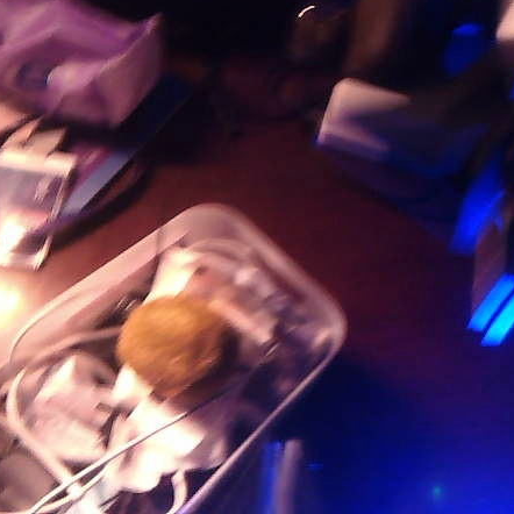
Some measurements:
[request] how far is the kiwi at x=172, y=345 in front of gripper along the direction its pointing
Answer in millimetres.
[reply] Around 168 mm to go.
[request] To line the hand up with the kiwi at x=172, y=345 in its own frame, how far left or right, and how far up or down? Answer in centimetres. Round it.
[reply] The gripper should go 8 cm to the left and 12 cm down.
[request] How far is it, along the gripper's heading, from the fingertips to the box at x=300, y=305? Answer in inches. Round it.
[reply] Looks like 8 in.
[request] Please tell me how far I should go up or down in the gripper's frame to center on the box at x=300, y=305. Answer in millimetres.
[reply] The up/down move of the end effector in its own frame that lines it up with the box at x=300, y=305 is 126 mm down.
